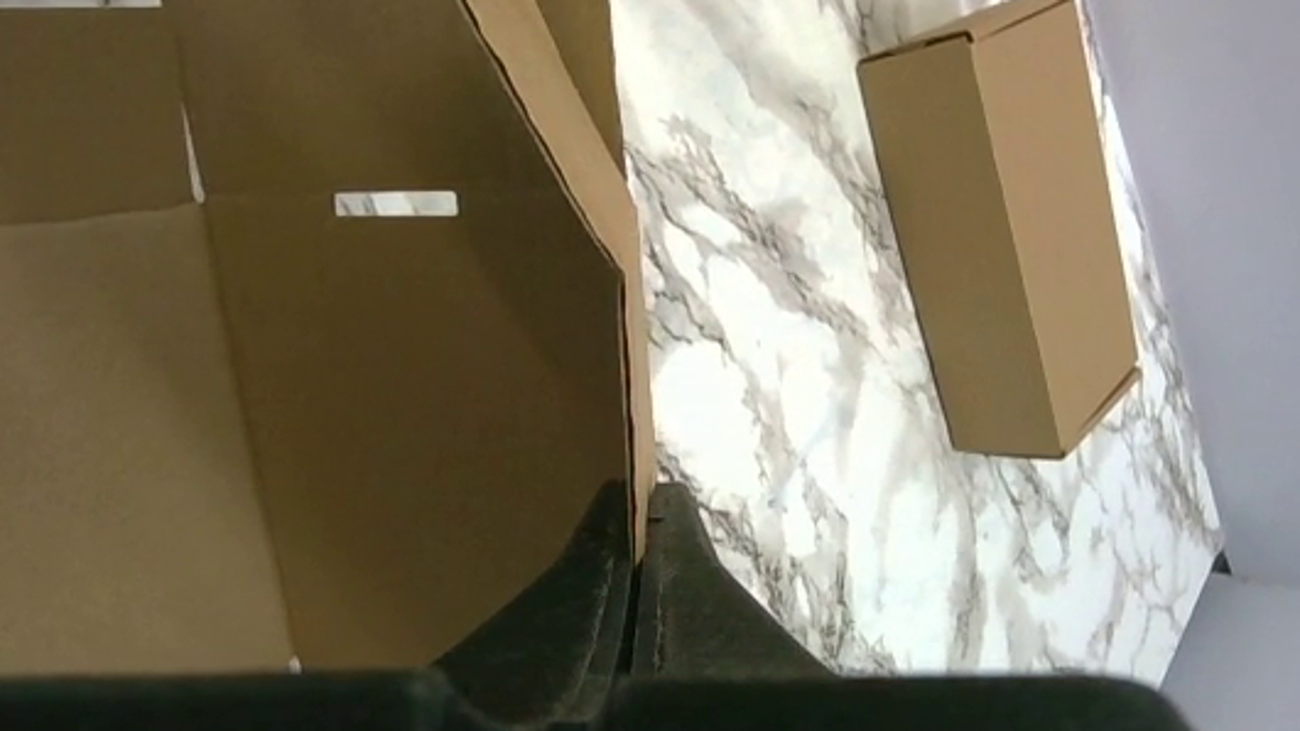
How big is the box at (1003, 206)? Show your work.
Physical size ≈ 18.1 cm
Edges: (962, 20), (1059, 456)
Size in pixels = sqrt((1059 - 962)^2 + (456 - 20)^2) = 447 px
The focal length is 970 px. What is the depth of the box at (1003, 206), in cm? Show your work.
Depth = focal length * physical size / size in pixels = 970 * 18.1 / 447 = 39.3 cm
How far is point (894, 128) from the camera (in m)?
0.39
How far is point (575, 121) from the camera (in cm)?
14.4
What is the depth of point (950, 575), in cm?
44.2
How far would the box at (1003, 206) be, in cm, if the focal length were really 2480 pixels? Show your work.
Depth = focal length * physical size / size in pixels = 2480 * 18.1 / 447 = 100.4 cm
